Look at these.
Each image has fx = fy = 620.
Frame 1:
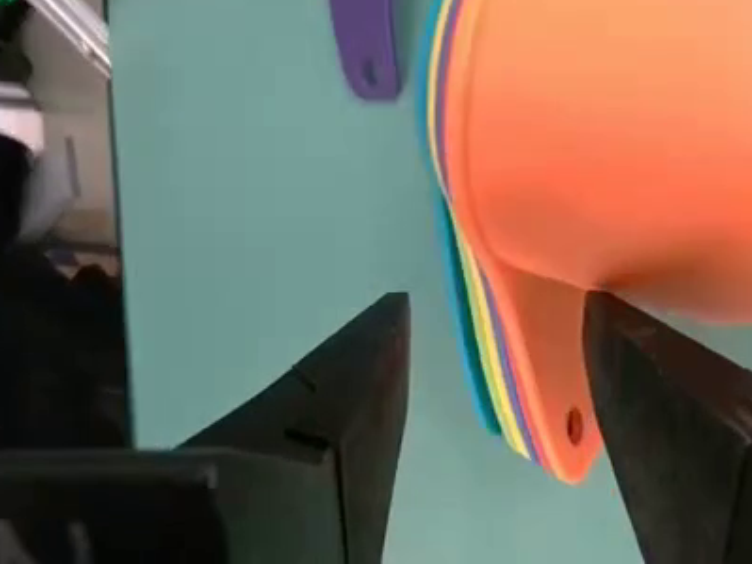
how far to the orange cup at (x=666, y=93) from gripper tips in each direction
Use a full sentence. In gripper coordinates, the offset from the fingertips to the orange cup at (x=666, y=93) is 21 mm to the right, 42 mm up and 5 mm back.
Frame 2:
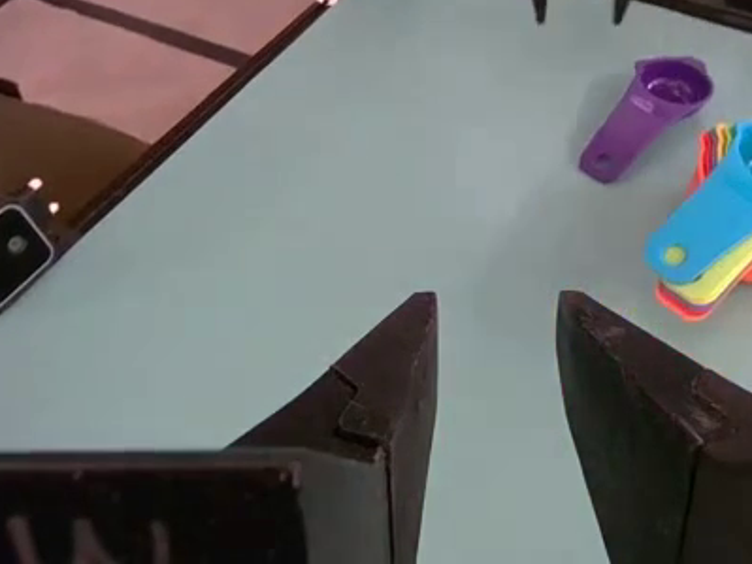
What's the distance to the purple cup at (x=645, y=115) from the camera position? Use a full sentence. The estimated depth of the purple cup at (x=645, y=115) from the camera is 404 mm.
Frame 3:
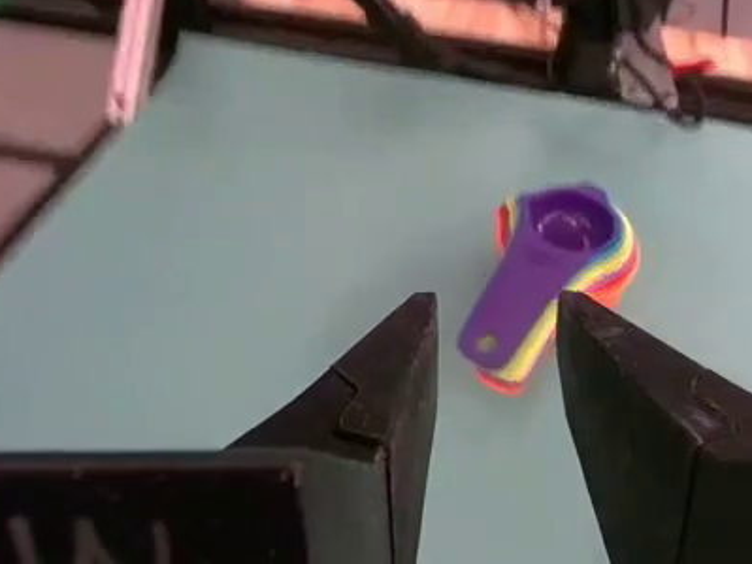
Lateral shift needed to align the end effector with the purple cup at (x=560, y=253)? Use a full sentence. Laterally, the purple cup at (x=560, y=253) lies away from the gripper tips by 48 mm to the right.
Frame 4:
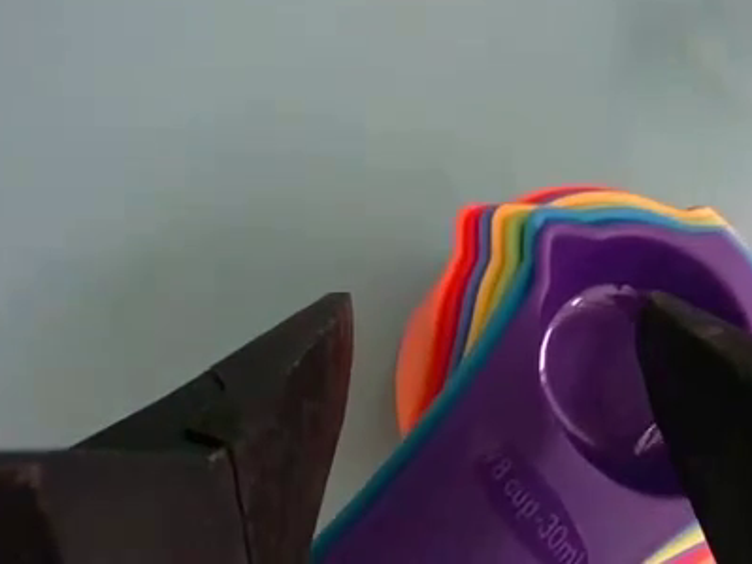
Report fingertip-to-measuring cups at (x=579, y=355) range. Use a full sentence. The separation between the fingertips and the measuring cups at (x=579, y=355) measures 17 mm.
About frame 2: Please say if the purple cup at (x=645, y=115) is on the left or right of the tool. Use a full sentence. Horizontally, the purple cup at (x=645, y=115) is offset from the gripper to the right.
